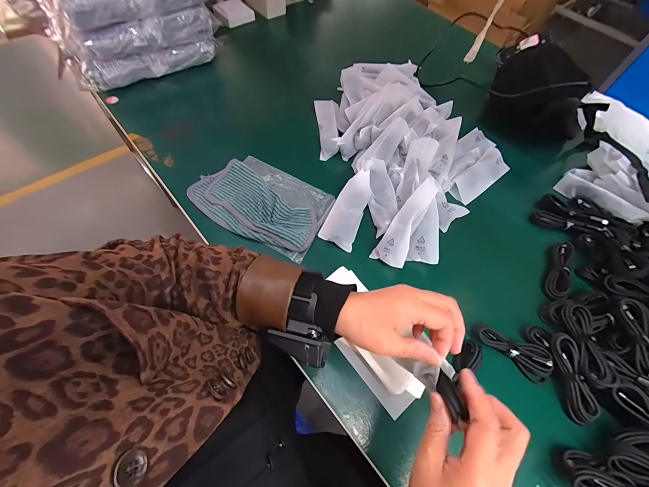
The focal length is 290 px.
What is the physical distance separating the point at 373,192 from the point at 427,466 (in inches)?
15.55

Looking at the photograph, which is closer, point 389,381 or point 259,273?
point 259,273

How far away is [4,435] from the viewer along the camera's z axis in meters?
0.13

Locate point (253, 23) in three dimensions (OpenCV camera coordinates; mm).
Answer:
(-199, -615, 799)

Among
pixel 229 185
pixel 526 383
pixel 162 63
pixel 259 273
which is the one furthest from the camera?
pixel 162 63

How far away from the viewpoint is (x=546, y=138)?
0.61 metres

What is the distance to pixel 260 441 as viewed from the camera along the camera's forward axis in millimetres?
236

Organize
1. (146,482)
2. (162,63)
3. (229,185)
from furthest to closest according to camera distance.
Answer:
1. (162,63)
2. (229,185)
3. (146,482)

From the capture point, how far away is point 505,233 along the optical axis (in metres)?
0.58

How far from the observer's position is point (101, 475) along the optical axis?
14.7cm

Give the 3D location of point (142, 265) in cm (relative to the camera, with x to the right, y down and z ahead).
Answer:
(-17.5, 2.1, 27.3)

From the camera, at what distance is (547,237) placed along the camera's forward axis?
53.6cm

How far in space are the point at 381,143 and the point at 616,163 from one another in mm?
436

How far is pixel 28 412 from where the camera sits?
143 mm

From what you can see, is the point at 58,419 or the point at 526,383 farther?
the point at 526,383

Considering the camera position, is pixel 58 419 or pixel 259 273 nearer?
pixel 58 419

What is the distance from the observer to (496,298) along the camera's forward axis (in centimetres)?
60.0

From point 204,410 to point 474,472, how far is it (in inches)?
8.24

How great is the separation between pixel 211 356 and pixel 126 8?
0.65 meters

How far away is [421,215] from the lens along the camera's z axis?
47.3 centimetres

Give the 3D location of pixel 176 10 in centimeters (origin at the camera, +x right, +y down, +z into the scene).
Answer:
(-30.3, -47.9, 58.7)

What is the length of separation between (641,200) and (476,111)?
38.2cm

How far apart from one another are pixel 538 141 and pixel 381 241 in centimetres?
44.5
